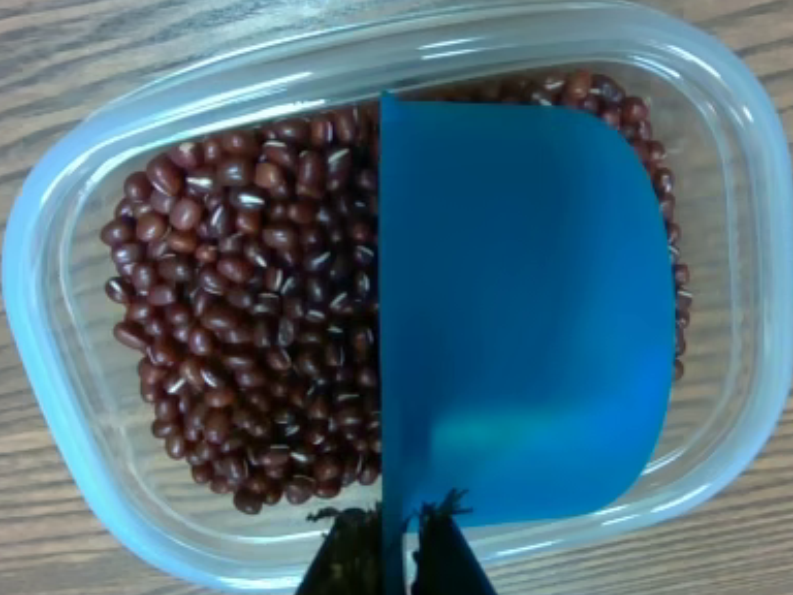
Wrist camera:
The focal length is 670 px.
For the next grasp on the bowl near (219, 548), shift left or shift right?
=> left
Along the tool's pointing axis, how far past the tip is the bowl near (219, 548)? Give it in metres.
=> 0.048
